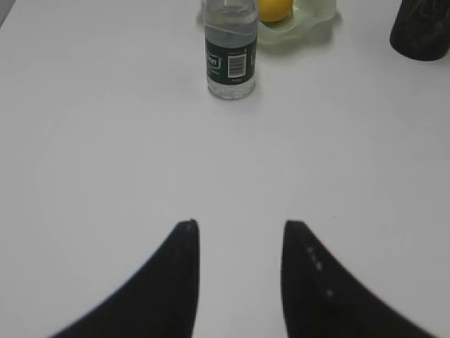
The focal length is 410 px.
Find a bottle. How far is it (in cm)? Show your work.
Position in the image: (231, 11)
Edges: (204, 25), (257, 25)
Apparent size = 257 - 204 = 53 px
Physical size ~ 5.5 cm
Distance from the camera = focal length * physical size / apparent size = 410 * 5.5 / 53 = 42.5 cm
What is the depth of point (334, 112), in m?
0.486
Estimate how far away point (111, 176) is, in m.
0.423
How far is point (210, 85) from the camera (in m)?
0.497
